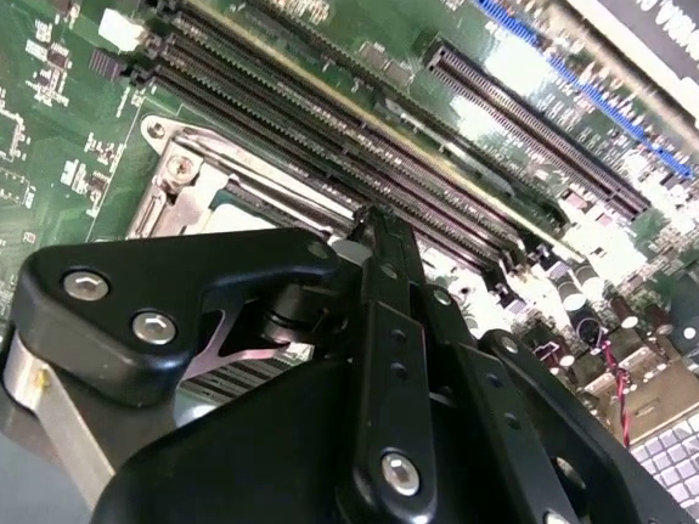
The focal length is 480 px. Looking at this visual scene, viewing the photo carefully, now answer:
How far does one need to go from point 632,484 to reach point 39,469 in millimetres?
196

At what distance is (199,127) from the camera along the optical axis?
15.4 cm

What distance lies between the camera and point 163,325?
7.5 centimetres

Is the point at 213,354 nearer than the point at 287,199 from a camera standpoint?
Yes

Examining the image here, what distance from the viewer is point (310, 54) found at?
0.413 feet

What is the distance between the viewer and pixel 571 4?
7.1cm

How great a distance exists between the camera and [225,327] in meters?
0.10

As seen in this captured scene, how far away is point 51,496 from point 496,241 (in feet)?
0.62

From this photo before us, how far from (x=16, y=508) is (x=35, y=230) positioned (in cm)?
10.0

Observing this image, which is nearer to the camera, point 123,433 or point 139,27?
point 123,433

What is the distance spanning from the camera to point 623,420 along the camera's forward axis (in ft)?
0.58

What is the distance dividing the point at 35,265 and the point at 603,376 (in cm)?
20.5

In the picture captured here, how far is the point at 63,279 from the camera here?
0.242 ft

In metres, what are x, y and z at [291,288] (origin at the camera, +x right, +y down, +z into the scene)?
(-0.013, 0.006, 0.108)

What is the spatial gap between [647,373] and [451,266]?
96 mm

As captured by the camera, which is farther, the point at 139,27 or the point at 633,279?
the point at 633,279

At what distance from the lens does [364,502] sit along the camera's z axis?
0.197 feet

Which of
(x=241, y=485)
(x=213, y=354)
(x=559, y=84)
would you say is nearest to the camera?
(x=241, y=485)

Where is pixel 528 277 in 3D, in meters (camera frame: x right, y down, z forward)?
(0.063, 0.006, 0.169)

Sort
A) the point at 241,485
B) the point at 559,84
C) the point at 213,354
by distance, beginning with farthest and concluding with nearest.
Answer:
1. the point at 559,84
2. the point at 213,354
3. the point at 241,485

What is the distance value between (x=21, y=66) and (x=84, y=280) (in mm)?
110

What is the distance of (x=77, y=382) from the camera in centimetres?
7.2

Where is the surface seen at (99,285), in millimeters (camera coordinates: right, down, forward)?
(-40, 4, 76)
